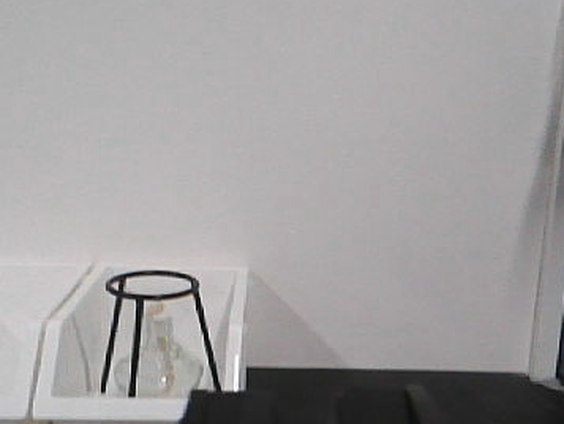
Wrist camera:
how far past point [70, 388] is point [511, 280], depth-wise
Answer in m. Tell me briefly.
The front-to-back separation from point [70, 388] back to point [511, 280] is 0.164 meters.
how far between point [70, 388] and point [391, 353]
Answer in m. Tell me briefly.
Point [70, 388] and point [391, 353] are 0.344 meters apart.
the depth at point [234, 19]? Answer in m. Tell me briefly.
The depth of point [234, 19] is 0.762 meters.
